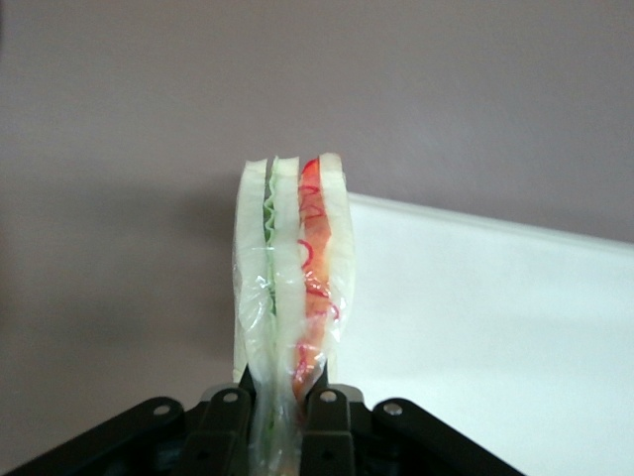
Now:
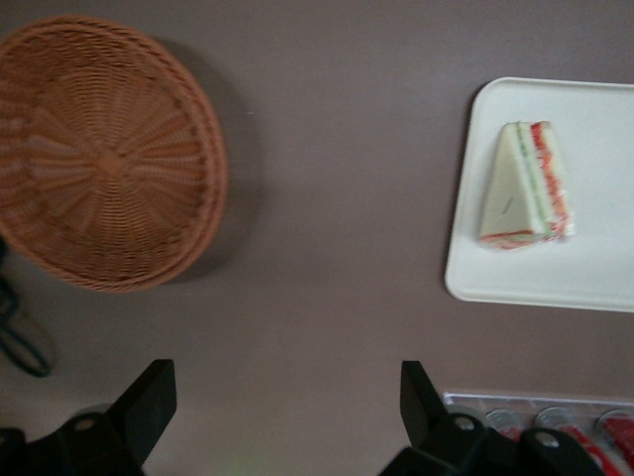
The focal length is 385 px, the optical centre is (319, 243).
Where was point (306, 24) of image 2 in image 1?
[57, 84]
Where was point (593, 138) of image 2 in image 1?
[452, 283]
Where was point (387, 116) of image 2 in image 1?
[170, 221]
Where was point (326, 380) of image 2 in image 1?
out of view
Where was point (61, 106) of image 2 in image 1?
out of view
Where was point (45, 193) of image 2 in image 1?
out of view
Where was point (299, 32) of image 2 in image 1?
[47, 93]
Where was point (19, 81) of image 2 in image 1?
out of view
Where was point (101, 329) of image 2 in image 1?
out of view
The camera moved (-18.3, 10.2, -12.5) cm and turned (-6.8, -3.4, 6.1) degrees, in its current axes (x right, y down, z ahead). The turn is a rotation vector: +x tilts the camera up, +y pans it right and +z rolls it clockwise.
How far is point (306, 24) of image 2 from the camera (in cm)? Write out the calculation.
In image 1: (57, 84)
Lens distortion: small
Without the rotation = (57, 84) rotated by (6.8, 3.4, -6.1) degrees = (59, 64)
Parallax in x = 59 − 306 = -247 px
Pixels from centre = 59 − 319 = -260 px
Depth = (focal length × move right − pixels from centre × move ahead) ÷ parallax = (385 × (-18.3) − (-260) × (-12.5)) ÷ (-247) = (-7045.5 − 3250) ÷ (-247) = -10295.5 ÷ (-247) = 41.7 cm
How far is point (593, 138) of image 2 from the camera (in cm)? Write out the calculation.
In image 1: (452, 283)
Lens distortion: small
Without the rotation = (452, 283) rotated by (6.8, 3.4, -6.1) degrees = (479, 222)
Parallax in x = 479 − 593 = -114 px
Pixels from centre = 479 − 319 = 160 px
Depth = (focal length × move right − pixels from centre × move ahead) ÷ parallax = (385 × (-18.3) − 160 × (-12.5)) ÷ (-114) = (-7045.5 − (-2000)) ÷ (-114) = -5045.5 ÷ (-114) = 44.3 cm
